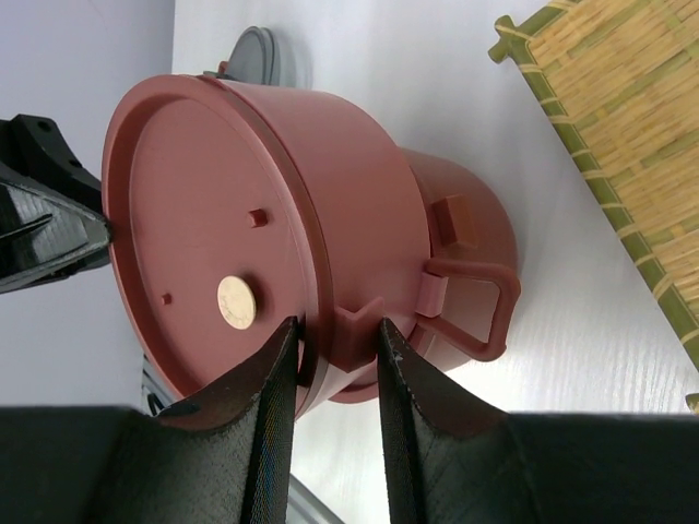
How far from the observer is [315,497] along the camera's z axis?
414mm

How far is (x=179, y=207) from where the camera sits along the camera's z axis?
19.4 cm

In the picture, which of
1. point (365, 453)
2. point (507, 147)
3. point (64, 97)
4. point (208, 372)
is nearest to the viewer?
point (208, 372)

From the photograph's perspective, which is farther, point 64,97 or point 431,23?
point 64,97

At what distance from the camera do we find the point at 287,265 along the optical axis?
149mm

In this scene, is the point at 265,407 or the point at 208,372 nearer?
the point at 265,407

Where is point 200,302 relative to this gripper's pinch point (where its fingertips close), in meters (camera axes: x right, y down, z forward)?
(-0.067, -0.002, 0.053)

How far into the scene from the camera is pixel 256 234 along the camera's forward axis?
0.161 meters

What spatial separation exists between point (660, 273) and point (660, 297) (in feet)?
0.037

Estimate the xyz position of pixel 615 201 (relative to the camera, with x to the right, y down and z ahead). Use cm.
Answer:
(13.2, -3.2, 21.1)

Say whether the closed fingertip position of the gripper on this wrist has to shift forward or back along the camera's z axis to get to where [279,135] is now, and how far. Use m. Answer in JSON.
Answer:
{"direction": "back", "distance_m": 0.021}

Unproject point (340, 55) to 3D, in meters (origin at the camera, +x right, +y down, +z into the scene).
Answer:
(-0.008, -0.183, 0.369)

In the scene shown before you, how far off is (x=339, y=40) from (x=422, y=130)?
0.431 feet

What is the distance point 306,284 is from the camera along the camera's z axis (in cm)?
12.6

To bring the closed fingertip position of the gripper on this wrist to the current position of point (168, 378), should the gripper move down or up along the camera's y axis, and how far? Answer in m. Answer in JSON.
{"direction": "down", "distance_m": 0.037}

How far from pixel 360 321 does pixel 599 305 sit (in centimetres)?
16.2

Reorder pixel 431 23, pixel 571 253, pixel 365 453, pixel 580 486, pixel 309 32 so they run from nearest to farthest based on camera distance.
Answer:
pixel 580 486
pixel 571 253
pixel 431 23
pixel 365 453
pixel 309 32

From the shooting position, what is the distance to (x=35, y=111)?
60.8cm

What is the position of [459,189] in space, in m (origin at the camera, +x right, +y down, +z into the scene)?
(0.058, -0.041, 0.228)

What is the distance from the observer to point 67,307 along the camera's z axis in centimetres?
68.1

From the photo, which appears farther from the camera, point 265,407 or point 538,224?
point 538,224

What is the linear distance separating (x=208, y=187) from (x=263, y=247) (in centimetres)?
4.1

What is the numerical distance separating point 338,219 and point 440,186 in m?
0.098

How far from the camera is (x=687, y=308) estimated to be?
187 mm

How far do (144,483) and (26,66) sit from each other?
76.7cm

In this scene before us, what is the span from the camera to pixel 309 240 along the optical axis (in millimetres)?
122

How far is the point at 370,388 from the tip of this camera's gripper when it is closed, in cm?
4.3
